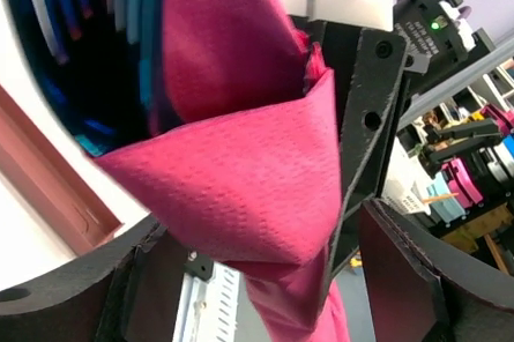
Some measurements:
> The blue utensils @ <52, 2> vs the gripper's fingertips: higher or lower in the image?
higher
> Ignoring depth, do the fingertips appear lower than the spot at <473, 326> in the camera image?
no
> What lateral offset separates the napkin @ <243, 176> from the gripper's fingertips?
left 5 mm
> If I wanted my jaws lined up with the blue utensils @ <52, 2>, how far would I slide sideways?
left 29 mm
